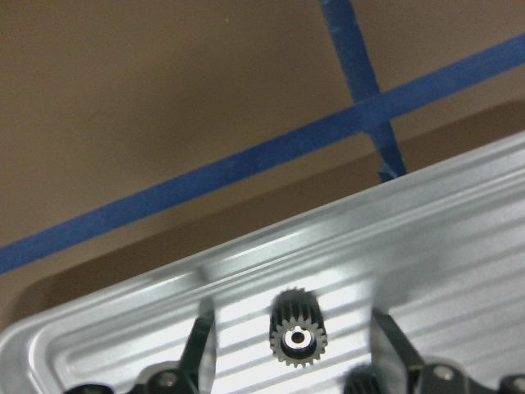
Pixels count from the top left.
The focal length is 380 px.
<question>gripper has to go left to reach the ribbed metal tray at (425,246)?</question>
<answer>Nope.</answer>
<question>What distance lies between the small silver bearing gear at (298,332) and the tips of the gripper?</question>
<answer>0.02 metres from the fingertips.</answer>
